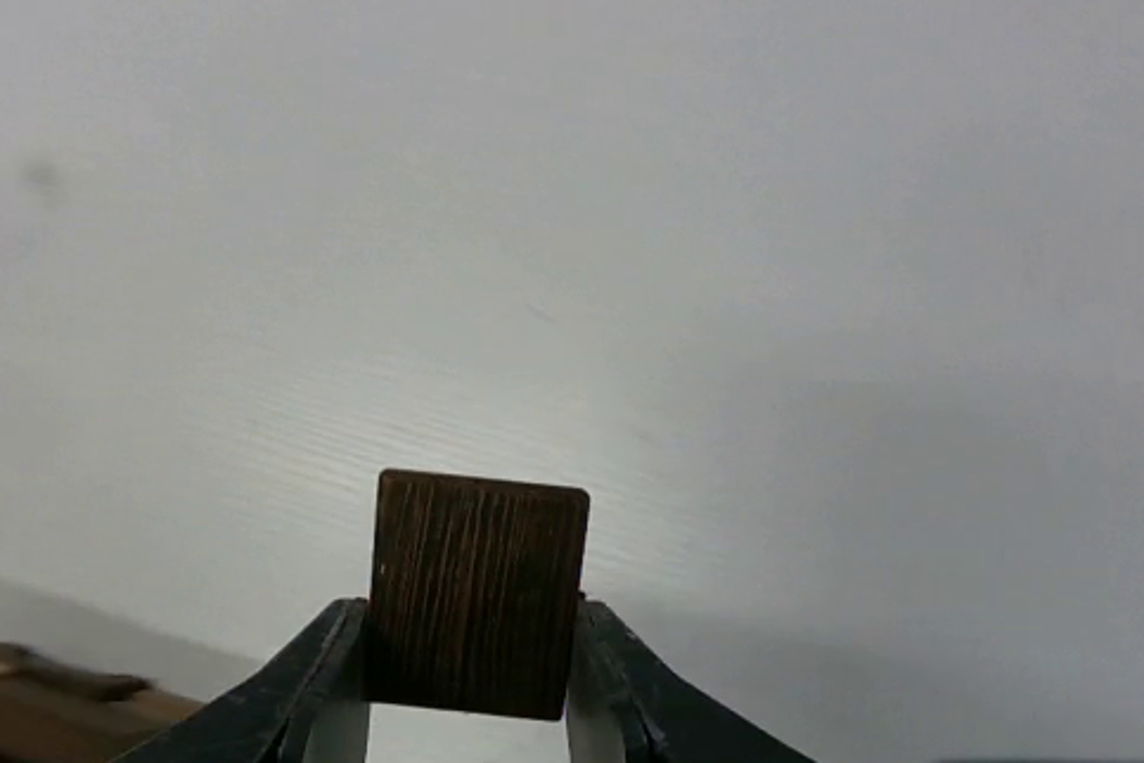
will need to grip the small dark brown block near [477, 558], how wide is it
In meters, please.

0.029 meters.

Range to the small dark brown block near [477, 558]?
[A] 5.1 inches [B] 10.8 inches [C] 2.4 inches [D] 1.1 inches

[A]

